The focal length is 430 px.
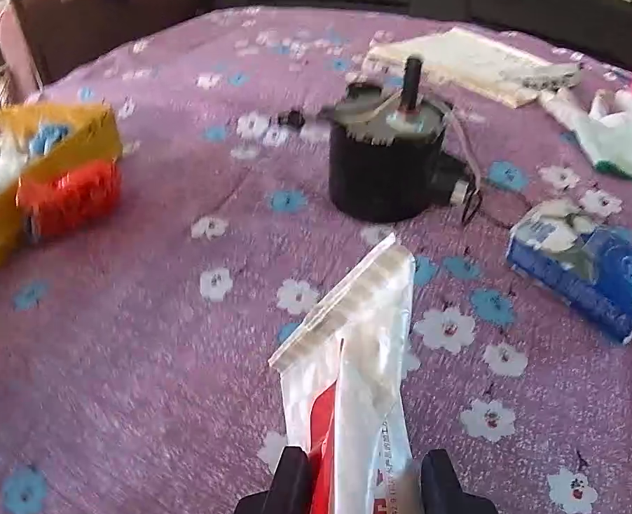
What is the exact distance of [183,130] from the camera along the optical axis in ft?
1.06

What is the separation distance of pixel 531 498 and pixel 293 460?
0.296 ft

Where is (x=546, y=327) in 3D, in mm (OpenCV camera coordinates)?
(105, 29, 175)

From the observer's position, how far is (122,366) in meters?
0.17

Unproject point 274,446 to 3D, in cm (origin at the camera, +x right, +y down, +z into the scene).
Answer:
(-1.6, 6.6, 14.2)

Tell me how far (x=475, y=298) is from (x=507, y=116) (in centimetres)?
22.6

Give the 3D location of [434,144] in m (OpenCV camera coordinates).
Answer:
(0.056, -0.057, 0.201)

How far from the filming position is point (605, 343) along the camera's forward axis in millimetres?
166

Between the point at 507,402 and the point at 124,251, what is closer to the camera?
the point at 507,402

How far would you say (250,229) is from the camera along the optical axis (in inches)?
9.01

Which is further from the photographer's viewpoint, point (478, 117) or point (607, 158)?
point (478, 117)

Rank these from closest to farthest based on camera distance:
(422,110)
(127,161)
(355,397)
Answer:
(355,397) → (422,110) → (127,161)

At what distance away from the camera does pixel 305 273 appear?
0.20 meters

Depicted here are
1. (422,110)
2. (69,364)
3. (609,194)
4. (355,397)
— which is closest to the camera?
(355,397)

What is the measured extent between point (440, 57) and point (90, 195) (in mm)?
393

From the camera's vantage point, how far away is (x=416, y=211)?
0.23 m

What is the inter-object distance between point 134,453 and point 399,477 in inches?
4.02

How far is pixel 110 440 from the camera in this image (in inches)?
5.66

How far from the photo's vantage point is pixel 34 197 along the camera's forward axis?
0.21 m

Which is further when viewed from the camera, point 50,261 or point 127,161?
point 127,161

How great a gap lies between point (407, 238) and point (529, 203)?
0.09 m

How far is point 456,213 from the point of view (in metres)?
0.23

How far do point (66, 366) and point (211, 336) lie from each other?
7.2cm
